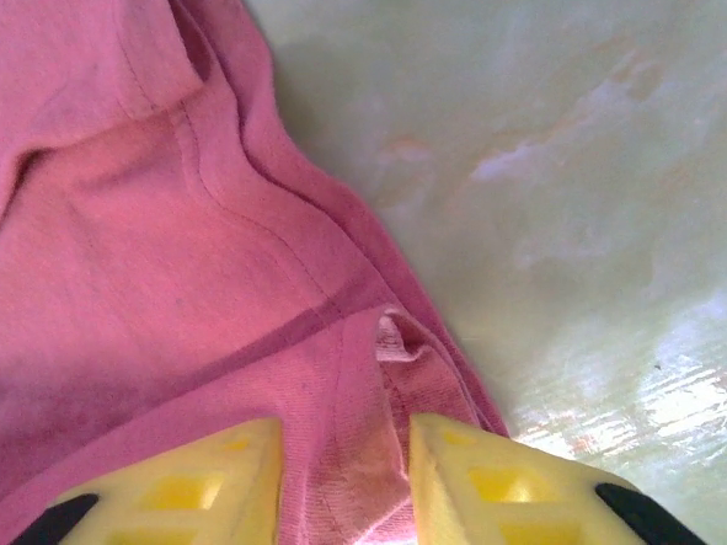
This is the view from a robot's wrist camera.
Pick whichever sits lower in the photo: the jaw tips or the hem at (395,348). The jaw tips.
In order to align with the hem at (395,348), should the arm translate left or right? right
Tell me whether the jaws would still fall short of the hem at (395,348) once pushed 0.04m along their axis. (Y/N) N.
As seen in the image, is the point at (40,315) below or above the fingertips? Above.
